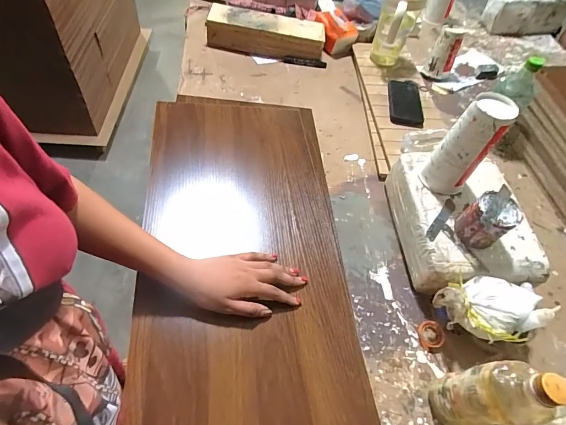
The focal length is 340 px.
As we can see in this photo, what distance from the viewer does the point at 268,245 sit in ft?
1.878

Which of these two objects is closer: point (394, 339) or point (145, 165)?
point (394, 339)

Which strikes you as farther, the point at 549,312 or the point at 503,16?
the point at 503,16

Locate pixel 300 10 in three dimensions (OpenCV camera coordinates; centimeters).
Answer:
(5.8, -69.7, 117.0)

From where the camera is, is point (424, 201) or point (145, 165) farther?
point (145, 165)

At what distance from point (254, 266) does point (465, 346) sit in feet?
1.257

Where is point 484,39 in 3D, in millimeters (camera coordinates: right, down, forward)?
(717, -620, 1258)

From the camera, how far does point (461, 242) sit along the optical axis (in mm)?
593

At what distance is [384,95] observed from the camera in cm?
95.1

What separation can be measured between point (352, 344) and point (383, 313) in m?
0.121

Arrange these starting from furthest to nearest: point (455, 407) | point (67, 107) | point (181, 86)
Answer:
point (67, 107)
point (181, 86)
point (455, 407)

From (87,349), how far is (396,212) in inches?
23.12

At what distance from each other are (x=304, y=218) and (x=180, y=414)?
35.8 cm

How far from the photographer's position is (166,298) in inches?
18.75

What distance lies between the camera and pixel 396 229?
70.6 centimetres

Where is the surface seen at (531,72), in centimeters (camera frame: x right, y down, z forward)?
(53.4, -30.3, 76.6)

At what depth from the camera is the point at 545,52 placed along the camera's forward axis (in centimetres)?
119.0

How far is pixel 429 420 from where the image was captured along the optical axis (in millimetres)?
524

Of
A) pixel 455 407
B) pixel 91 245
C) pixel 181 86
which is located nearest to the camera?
pixel 91 245

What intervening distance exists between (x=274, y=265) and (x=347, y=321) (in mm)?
141

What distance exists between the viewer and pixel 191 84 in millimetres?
896

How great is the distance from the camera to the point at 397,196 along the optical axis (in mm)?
709

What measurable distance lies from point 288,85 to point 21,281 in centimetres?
87.7
